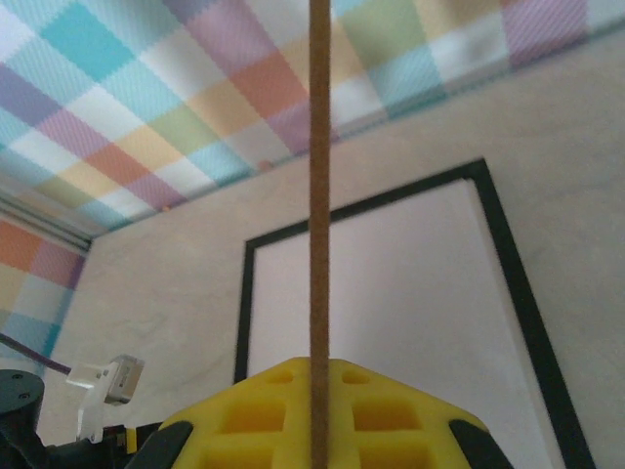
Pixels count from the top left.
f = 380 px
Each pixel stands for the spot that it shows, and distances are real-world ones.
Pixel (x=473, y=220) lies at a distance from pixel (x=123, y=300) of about 619 millimetres.
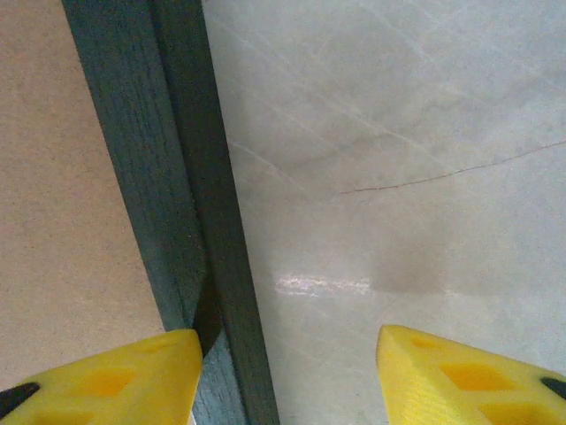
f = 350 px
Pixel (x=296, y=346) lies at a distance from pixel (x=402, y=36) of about 98 millimetres.
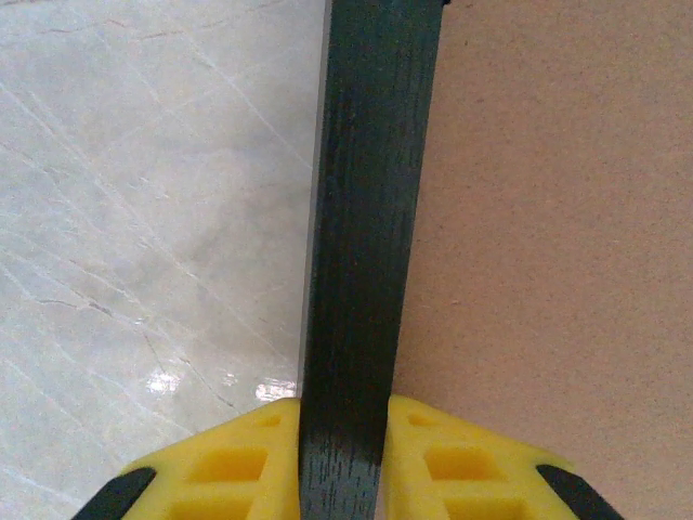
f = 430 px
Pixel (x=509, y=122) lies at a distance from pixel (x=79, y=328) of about 116 millimetres.
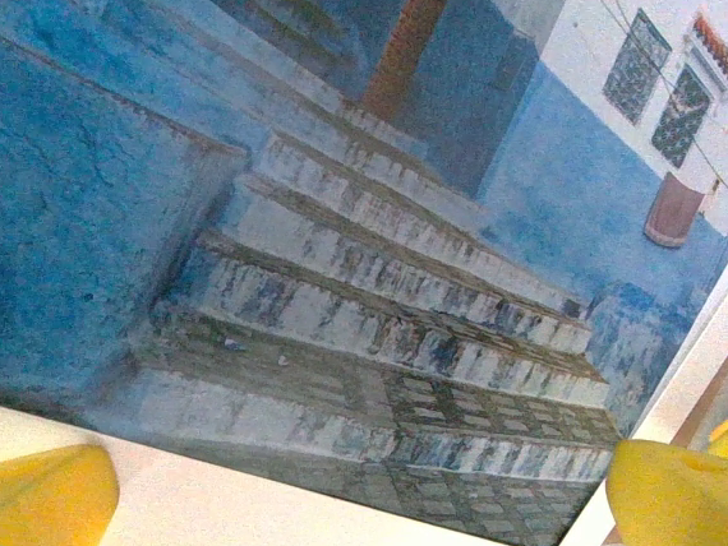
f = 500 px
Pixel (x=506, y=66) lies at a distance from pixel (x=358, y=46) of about 34 millimetres.
